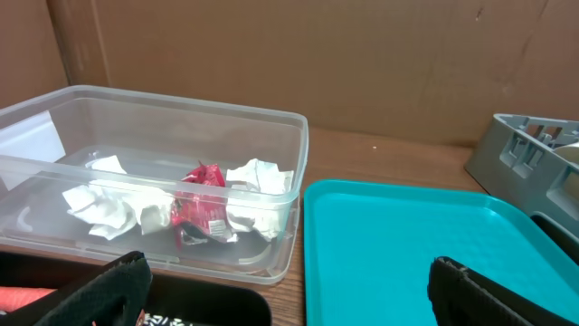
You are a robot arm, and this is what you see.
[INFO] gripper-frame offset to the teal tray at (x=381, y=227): Right: 11.3 cm, down: 16.0 cm, forward: 22.3 cm.
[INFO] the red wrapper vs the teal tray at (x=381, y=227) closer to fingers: The red wrapper.
